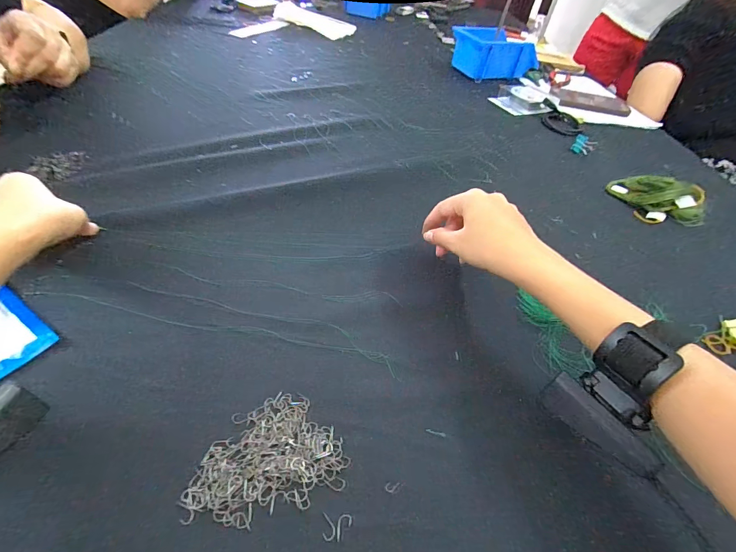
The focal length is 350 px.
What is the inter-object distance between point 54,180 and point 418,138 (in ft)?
1.558

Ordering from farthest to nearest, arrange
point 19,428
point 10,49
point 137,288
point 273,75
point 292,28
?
point 292,28, point 273,75, point 10,49, point 137,288, point 19,428

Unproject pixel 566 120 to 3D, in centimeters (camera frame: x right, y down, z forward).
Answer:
(37.3, -29.1, 65.7)

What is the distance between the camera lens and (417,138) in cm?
55.7

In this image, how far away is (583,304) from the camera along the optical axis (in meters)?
0.232

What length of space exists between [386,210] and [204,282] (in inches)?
8.20

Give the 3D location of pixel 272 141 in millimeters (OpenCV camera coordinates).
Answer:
(-138, -194, 505)

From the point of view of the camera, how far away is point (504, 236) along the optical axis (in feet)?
0.896

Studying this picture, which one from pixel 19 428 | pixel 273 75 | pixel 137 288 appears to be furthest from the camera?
pixel 273 75

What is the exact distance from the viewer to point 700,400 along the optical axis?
0.626 feet

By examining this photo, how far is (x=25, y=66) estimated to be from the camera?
1.250 feet

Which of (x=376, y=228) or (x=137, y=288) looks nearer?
(x=137, y=288)

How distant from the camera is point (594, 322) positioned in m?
0.224

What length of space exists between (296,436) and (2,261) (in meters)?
0.212

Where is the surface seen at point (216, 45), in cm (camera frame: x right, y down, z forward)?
(-33.0, -50.1, 75.8)

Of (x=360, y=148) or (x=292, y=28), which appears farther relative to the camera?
(x=292, y=28)

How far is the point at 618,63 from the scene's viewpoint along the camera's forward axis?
1170mm

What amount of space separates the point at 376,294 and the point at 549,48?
108.0 cm

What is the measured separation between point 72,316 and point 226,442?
0.165m

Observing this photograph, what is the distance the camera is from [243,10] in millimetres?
954

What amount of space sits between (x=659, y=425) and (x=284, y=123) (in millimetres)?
560

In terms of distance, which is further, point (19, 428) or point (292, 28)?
point (292, 28)

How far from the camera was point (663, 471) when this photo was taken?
8.06 inches
